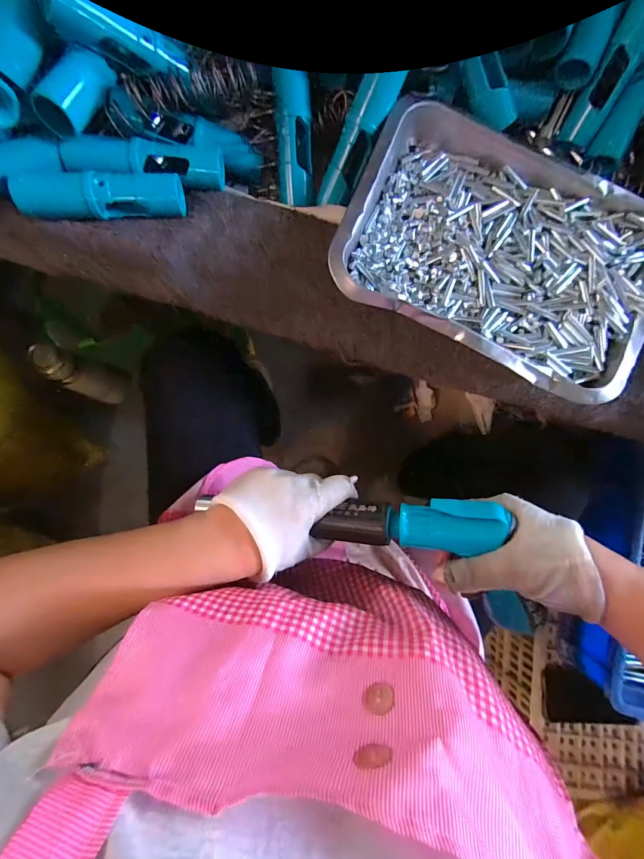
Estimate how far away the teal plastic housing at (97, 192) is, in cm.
28.0
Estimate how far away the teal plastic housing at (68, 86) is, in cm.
25.6
